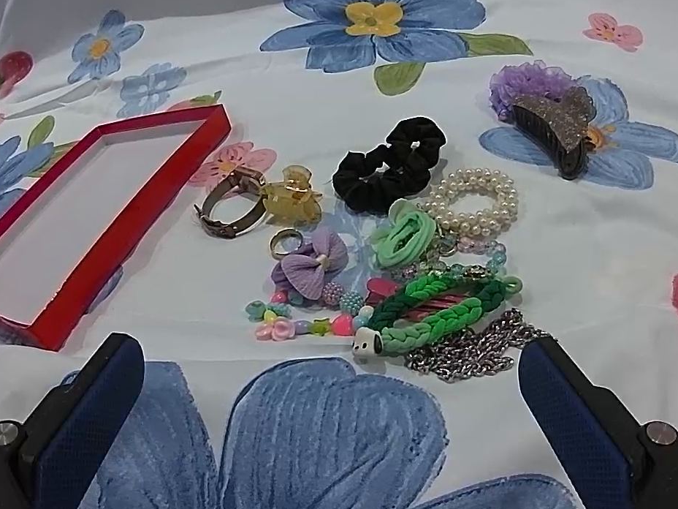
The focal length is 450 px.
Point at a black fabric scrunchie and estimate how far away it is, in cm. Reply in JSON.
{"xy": [388, 165], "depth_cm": 32.3}
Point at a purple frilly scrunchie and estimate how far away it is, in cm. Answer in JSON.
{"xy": [521, 86], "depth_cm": 35.2}
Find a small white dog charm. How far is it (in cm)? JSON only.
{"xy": [367, 344], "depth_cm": 20.6}
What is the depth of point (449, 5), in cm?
52.8
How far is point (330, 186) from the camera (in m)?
0.338
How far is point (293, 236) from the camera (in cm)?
30.5
